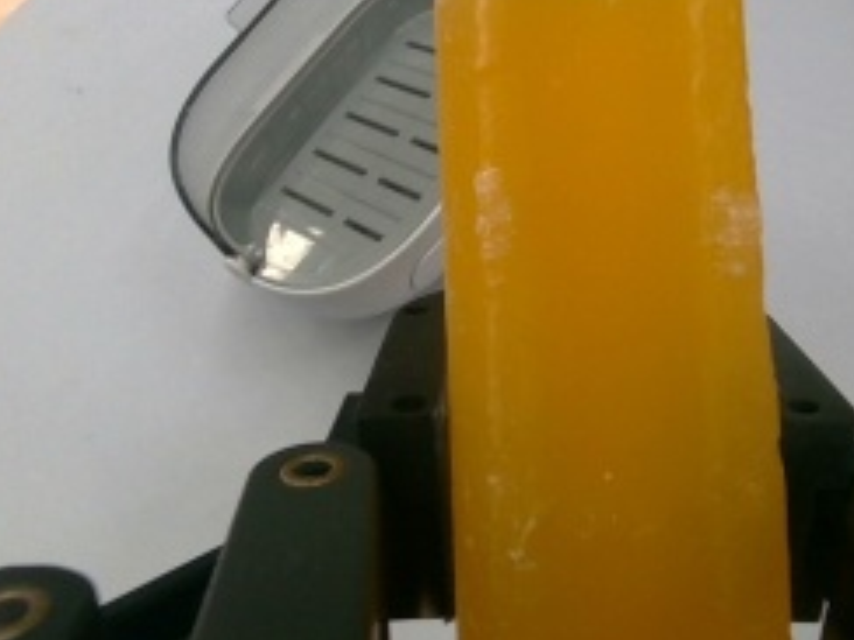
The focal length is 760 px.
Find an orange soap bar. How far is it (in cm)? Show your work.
Location: (607, 389)
Edges: (445, 381), (774, 367)
Apparent span = √((774 - 445)² + (381 - 367)²) = 329 px
Actual span ≈ 3.4 cm
Distance from the camera = focal length · actual span / apparent span = 760 · 3.4 / 329 = 7.9 cm
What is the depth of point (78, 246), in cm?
27.8
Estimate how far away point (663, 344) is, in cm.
7.7
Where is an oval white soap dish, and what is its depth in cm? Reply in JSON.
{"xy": [309, 180], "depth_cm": 23.9}
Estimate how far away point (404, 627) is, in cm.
22.6
